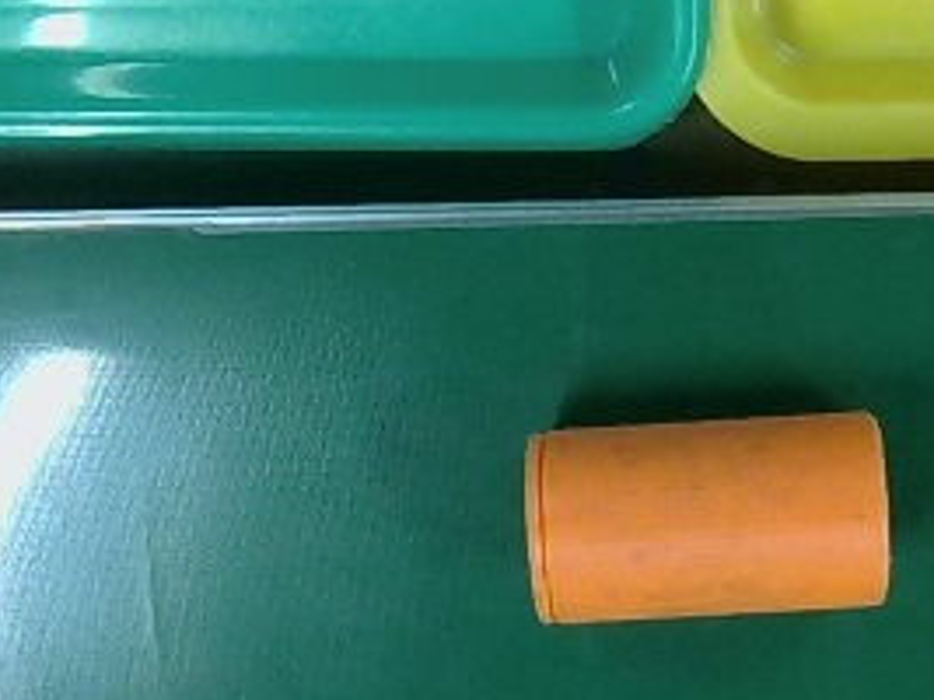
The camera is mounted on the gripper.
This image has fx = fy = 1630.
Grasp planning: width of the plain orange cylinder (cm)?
A gripper closing on the plain orange cylinder needs an opening of about 4.4 centimetres.
